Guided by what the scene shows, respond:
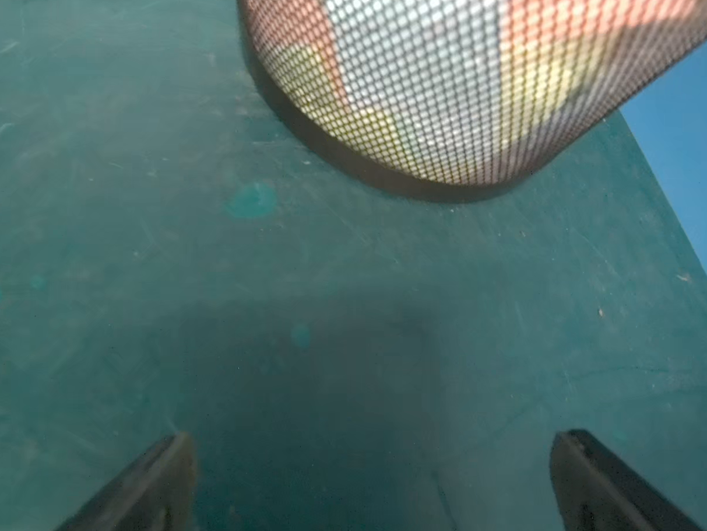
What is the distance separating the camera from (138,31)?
180 mm

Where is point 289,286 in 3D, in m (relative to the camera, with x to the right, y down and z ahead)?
(-0.024, 0.007, 0.154)

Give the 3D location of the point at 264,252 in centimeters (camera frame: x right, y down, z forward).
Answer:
(-3.5, -0.5, 15.7)

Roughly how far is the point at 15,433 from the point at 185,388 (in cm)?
4.5

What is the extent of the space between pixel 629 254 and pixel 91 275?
0.254 metres

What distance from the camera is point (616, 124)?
25.0 centimetres

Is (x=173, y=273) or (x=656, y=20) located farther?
(x=173, y=273)

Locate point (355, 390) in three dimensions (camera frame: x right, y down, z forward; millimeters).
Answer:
(1, 42, 147)

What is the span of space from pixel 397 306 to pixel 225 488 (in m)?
0.084

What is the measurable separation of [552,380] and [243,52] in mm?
202

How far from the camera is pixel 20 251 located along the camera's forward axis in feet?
0.441

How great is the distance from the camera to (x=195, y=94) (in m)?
0.175

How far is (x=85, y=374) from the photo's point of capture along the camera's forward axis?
127 millimetres

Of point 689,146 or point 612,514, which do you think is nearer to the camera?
point 612,514

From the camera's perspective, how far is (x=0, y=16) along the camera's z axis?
0.165 metres

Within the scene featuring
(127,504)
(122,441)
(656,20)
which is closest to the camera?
(127,504)

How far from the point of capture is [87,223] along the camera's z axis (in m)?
0.144

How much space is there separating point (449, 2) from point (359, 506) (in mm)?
147

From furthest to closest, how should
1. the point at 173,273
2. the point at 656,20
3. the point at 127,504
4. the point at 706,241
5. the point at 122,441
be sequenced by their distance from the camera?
the point at 706,241
the point at 173,273
the point at 122,441
the point at 656,20
the point at 127,504

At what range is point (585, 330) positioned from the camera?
185mm

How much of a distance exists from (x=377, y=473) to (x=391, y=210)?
0.099 m

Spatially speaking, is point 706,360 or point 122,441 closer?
point 122,441

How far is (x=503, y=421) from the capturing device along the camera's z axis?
0.517 ft
